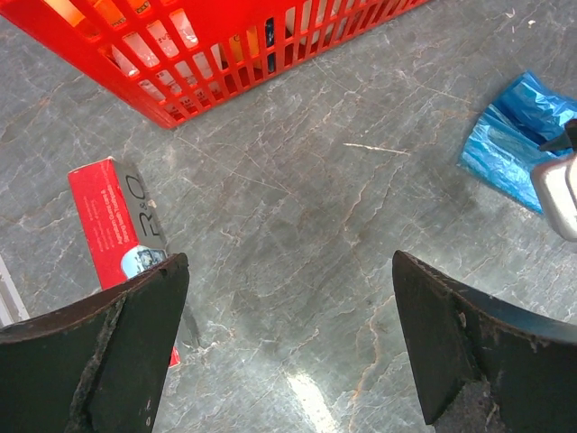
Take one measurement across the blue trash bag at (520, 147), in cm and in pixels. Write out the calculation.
True size ≈ 10.1 cm
Endpoints: (496, 187), (554, 93)
Size in the image = sqrt((554 - 496)^2 + (187 - 93)^2) = 110 px
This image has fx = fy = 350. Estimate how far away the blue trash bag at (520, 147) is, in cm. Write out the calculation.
Depth = focal length * true size / size in the image = 350 * 10.1 / 110 = 32.1 cm
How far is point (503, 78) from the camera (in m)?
0.378
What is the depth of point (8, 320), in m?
0.334
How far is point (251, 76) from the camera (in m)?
0.330
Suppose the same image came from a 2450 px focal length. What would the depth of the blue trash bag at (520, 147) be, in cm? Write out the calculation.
Depth = focal length * true size / size in the image = 2450 * 10.1 / 110 = 225.0 cm
